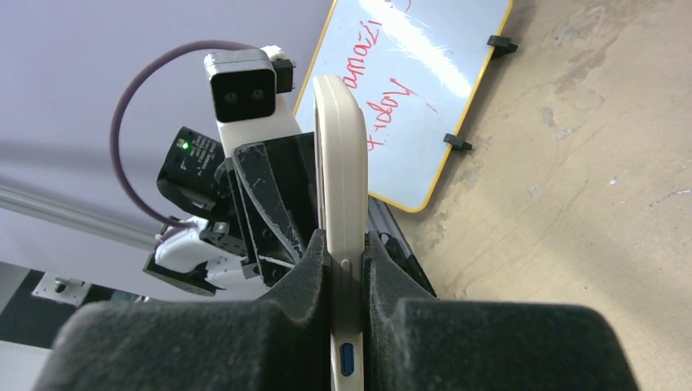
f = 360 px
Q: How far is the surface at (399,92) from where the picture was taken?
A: Roughly 553 millimetres.
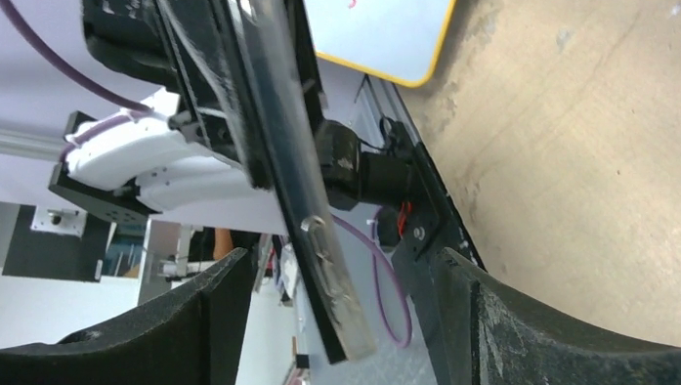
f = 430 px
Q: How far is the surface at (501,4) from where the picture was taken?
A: Roughly 411 millimetres.
